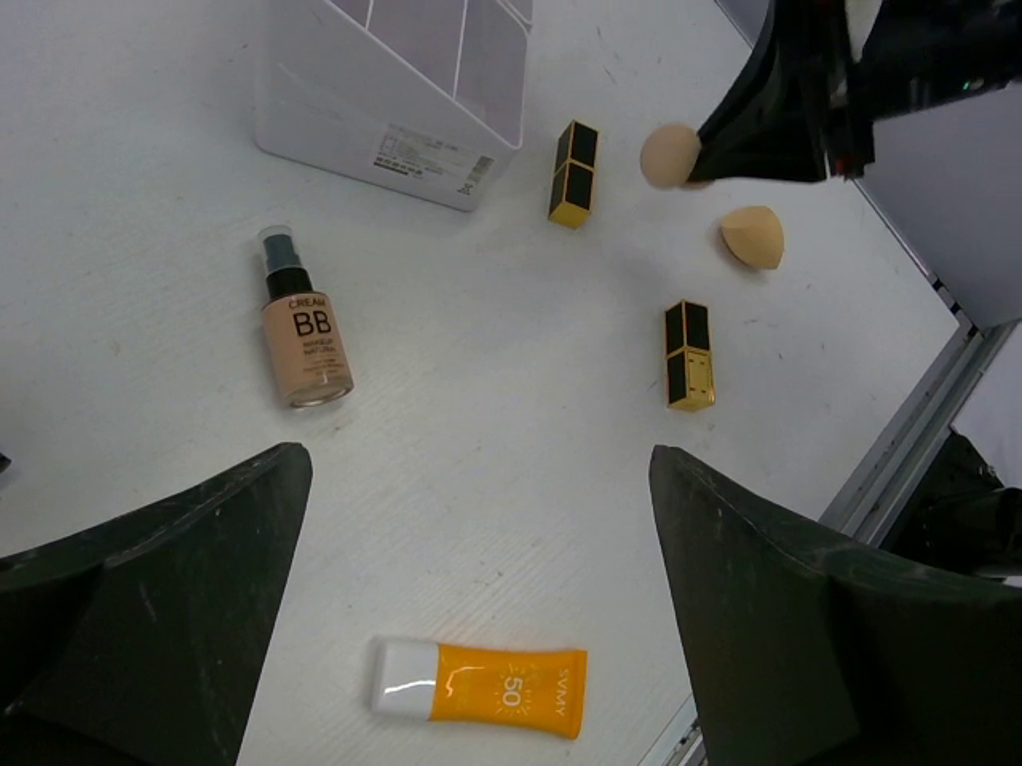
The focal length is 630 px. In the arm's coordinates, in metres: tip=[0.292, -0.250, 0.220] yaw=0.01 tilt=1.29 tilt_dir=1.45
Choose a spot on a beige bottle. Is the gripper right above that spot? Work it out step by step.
Beige bottle: at (307, 351)
Spot straight below the gripper: (335, 553)
Error right in the image: about -0.029 m
Error up in the image: about 0.091 m
Image right, in the arm's axes = (cos(yaw), sin(yaw)) = (cos(0.01), sin(0.01)) = (1.000, 0.010)
Image up, in the arm's axes = (-sin(yaw), cos(yaw)) = (-0.010, 1.000)
Move = error right * image right + error up * image up = -0.029 * (1.000, 0.010) + 0.091 * (-0.010, 1.000) = (-0.030, 0.091) m
Goal = tip + move = (0.292, -0.250) + (-0.030, 0.091) = (0.262, -0.159) m
Distance to move = sqrt((-0.030)^2 + 0.091^2) = 0.096 m
Lined up (within 0.02 m)? 0.096 >= 0.02, so no
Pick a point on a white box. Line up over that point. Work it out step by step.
White box: at (395, 94)
Spot straight below the gripper: (335, 553)
Error right in the image: about -0.007 m (as if seen from straight overhead; perspective puts the point's pixel right of the landing spot)
Error up in the image: about 0.216 m
Image right, in the arm's axes = (cos(yaw), sin(yaw)) = (cos(0.01), sin(0.01)) = (1.000, 0.010)
Image up, in the arm's axes = (-sin(yaw), cos(yaw)) = (-0.010, 1.000)
Move = error right * image right + error up * image up = -0.007 * (1.000, 0.010) + 0.216 * (-0.010, 1.000) = (-0.009, 0.216) m
Goal = tip + move = (0.292, -0.250) + (-0.009, 0.216) = (0.283, -0.034) m
Distance to move = sqrt((-0.009)^2 + 0.216^2) = 0.216 m
Lined up to begin with (within 0.02 m)? 0.216 >= 0.02, so no
